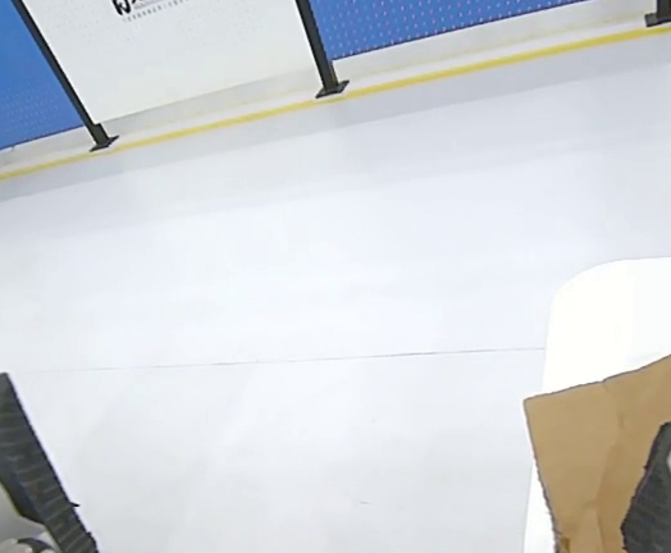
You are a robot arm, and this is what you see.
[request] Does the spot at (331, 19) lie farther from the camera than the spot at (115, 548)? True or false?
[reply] True.
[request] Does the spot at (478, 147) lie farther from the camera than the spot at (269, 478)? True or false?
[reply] True.
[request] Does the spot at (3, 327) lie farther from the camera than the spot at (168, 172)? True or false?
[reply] False.
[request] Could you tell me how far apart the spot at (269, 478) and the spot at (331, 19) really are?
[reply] 2.25 m.
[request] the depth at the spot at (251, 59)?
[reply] 3.09 m.
